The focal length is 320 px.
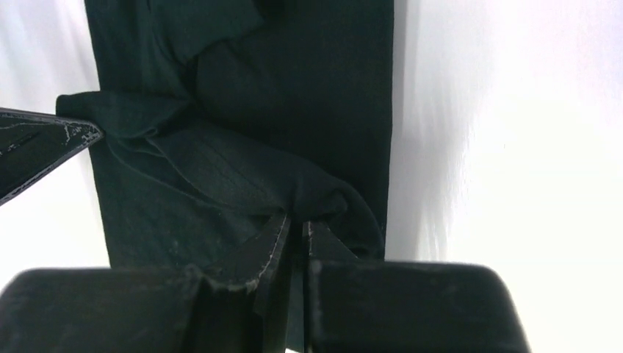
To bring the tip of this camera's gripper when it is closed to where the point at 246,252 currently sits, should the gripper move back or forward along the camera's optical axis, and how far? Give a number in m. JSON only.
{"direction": "back", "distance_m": 0.061}

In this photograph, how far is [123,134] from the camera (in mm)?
210

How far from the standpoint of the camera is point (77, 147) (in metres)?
0.223

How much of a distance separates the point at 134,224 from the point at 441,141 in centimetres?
23.7

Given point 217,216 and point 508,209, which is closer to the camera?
point 508,209

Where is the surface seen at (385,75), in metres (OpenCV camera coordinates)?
(0.039, -0.050, 0.157)

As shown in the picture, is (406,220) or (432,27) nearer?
(432,27)

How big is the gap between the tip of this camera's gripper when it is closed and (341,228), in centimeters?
2.6

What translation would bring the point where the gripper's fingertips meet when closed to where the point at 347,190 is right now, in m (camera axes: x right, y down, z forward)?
(0.025, -0.010, 0.007)

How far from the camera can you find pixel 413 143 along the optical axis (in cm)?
16.5

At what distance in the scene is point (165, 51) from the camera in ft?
0.664

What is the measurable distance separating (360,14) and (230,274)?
0.139 metres

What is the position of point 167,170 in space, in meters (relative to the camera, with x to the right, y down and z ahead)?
(-0.096, -0.003, 0.214)

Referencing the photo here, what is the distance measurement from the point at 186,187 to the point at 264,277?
155 millimetres

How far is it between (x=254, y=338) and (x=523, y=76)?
151mm

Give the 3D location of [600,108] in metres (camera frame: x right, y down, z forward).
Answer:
(0.121, -0.027, 0.130)

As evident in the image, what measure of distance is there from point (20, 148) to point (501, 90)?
0.281 meters

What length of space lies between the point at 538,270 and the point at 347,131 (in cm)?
11.6

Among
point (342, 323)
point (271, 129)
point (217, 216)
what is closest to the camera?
point (342, 323)

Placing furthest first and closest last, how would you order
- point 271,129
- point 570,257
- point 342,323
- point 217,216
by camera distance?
point 217,216, point 271,129, point 570,257, point 342,323

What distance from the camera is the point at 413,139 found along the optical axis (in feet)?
0.540

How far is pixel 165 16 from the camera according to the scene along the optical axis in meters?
0.198

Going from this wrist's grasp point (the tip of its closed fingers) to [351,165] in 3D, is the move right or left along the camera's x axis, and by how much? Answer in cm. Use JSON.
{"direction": "right", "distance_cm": 3.0}

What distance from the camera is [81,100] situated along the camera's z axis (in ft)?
0.733

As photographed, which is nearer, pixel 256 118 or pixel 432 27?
pixel 432 27

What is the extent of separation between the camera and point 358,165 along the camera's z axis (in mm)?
171

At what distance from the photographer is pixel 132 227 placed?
0.842 ft
